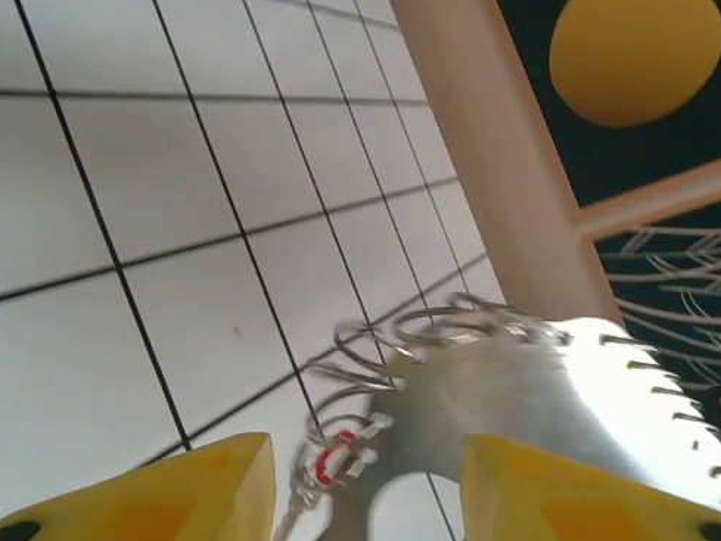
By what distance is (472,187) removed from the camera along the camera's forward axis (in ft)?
2.534

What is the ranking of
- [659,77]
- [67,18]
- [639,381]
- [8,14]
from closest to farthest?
[639,381]
[8,14]
[67,18]
[659,77]

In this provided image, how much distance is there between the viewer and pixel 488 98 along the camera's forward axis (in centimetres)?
74.0

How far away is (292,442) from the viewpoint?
0.378 metres

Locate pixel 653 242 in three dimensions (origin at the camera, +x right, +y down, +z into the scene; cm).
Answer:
(34.7, -3.3, 68.6)

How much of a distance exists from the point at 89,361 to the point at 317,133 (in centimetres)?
28.8

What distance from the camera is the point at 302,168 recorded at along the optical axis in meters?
0.471

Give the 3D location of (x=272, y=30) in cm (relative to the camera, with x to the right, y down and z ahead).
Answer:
(-7.6, -20.7, 49.3)

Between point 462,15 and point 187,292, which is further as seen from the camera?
point 462,15

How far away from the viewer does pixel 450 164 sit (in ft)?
2.355

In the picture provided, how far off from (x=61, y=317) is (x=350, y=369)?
22.1 centimetres

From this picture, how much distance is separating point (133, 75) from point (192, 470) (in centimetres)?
33.9

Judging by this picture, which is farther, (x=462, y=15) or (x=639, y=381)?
(x=462, y=15)

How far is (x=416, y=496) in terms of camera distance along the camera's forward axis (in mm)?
466

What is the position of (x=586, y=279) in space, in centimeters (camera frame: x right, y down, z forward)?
(28.3, 1.1, 73.1)

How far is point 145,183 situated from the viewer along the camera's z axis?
13.49 inches

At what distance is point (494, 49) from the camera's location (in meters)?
0.724

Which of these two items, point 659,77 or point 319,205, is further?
point 659,77

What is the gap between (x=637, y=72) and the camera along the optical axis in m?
0.656

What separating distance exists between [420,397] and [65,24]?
31.3cm

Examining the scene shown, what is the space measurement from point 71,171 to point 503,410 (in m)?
0.264

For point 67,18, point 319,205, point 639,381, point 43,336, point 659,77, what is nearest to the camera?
point 639,381

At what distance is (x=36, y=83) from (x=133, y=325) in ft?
0.455
